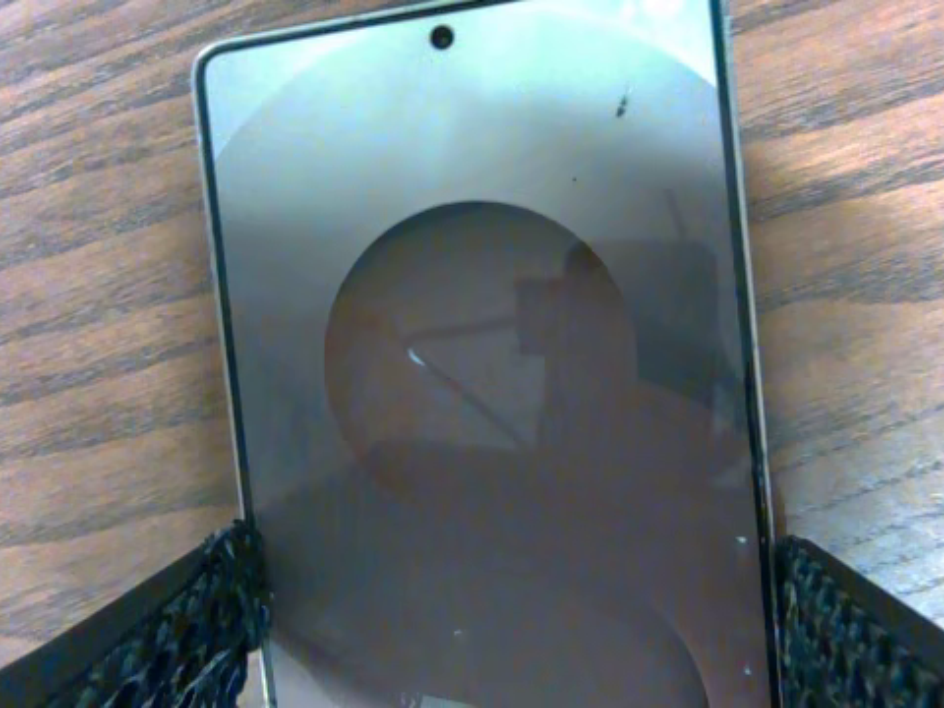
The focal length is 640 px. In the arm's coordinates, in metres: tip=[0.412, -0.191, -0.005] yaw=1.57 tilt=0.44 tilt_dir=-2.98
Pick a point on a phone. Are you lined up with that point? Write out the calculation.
Phone: at (476, 295)
Where the gripper would land: (512, 580)
Offset right in the image ≈ -0.005 m
Offset up in the image ≈ 0.042 m
Image right, in the arm's axes = (cos(yaw), sin(yaw)) = (cos(1.57), sin(1.57)) = (0.001, 1.000)
Image up, in the arm's axes = (-sin(yaw), cos(yaw)) = (-1.000, 0.001)
Move = offset right × image right + offset up × image up = -0.005 × (0.001, 1.000) + 0.042 × (-1.000, 0.001) = (-0.042, -0.005) m
New position = tip + move = (0.412, -0.191) + (-0.042, -0.005) = (0.370, -0.196) m
Length of the move = √((-0.042)² + (-0.005)²) = 0.042 m
Lined up (within 0.02 m)? 0.042 ≥ 0.02, so no
